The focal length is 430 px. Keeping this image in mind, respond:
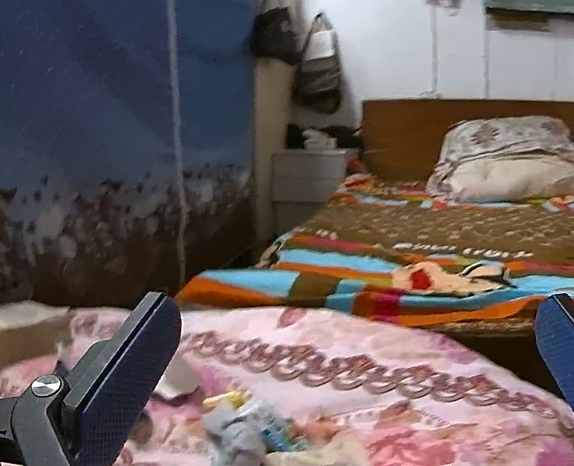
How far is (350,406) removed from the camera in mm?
278

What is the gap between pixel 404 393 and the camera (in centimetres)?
28.0

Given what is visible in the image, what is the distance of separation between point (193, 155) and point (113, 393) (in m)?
1.46

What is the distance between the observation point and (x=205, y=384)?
31.7 cm

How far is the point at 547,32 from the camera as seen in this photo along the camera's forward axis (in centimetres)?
208.1

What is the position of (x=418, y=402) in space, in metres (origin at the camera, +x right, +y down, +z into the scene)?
(0.086, 0.121, 0.270)

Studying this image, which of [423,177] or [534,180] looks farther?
[423,177]

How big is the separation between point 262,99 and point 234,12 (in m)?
0.57

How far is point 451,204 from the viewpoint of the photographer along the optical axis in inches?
72.50

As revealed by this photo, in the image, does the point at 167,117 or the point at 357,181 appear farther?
the point at 357,181

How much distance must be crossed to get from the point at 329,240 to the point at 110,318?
76.5 cm

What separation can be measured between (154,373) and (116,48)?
1.18 meters

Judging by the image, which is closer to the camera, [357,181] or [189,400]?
[189,400]

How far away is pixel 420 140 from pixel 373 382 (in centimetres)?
233.4

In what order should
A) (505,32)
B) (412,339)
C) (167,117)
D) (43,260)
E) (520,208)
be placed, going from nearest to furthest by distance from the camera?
(412,339) < (43,260) < (167,117) < (520,208) < (505,32)

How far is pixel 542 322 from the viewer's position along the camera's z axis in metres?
0.10

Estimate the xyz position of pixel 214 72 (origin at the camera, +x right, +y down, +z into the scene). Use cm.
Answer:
(-29.9, -61.4, 157.1)

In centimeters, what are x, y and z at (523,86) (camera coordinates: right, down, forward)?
(144.7, -88.4, 222.0)

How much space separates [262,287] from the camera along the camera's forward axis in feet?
2.41

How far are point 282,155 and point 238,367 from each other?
81.55 inches

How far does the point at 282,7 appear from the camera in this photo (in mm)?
1962

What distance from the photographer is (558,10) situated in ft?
6.41

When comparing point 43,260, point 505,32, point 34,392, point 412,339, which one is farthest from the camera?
point 505,32
